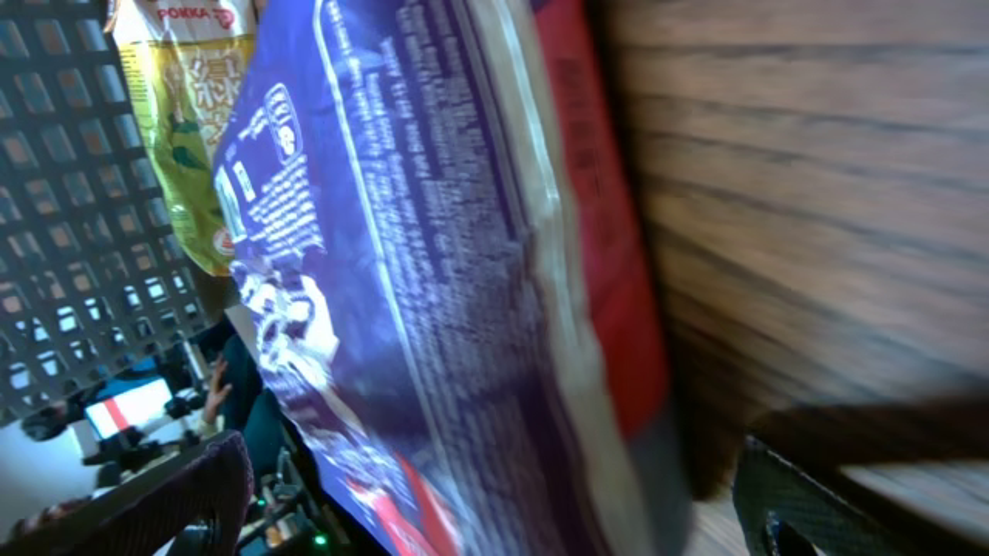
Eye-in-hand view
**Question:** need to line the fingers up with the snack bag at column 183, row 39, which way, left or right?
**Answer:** The snack bag at column 183, row 39 lies to the gripper's left.

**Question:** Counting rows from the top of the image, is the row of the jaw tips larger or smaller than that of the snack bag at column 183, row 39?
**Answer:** The row number is larger for the jaw tips.

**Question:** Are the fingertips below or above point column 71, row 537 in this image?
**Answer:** The fingertips appear above point column 71, row 537 in the image.

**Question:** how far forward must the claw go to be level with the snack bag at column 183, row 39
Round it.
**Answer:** Looking down the gripper's axis, the fingertips are behind the snack bag at column 183, row 39 by 0.16m.

